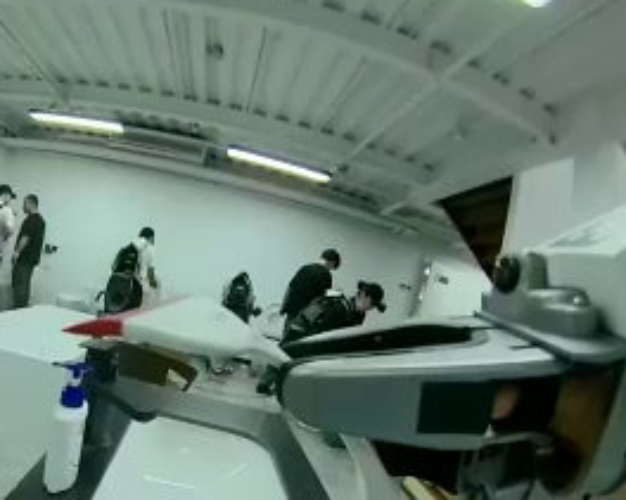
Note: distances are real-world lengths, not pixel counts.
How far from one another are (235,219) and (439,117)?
255.0 centimetres

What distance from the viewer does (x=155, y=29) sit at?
2523mm

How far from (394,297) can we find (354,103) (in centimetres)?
271.0

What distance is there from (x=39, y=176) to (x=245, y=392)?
3.861 metres

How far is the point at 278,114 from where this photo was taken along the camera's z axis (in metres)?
3.714

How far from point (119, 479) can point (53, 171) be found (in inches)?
192.17

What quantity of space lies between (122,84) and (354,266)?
351.3 centimetres

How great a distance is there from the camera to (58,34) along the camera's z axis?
8.041ft

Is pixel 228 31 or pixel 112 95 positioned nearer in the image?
pixel 228 31

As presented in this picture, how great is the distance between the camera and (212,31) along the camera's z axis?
8.373 ft

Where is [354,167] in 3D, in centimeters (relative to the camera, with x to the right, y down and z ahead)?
(48.7, -95.0, 438.9)

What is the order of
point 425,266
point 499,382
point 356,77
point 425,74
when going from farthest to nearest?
point 425,266 > point 356,77 > point 425,74 > point 499,382

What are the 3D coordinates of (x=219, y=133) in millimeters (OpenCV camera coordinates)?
(-1001, -1366, 4101)

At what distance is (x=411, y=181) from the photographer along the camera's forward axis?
4104 millimetres

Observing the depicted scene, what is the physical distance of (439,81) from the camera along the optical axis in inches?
96.42

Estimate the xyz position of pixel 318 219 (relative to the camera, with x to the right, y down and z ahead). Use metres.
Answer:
(0.080, -0.400, 4.894)

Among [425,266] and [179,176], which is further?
[425,266]

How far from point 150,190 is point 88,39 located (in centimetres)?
204.5

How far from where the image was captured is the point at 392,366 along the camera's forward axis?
11.4cm

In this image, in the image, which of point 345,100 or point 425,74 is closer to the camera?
point 425,74

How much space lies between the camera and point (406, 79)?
279.9 cm

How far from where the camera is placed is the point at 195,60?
291.5 centimetres

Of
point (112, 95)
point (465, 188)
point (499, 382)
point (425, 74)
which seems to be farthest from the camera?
point (465, 188)
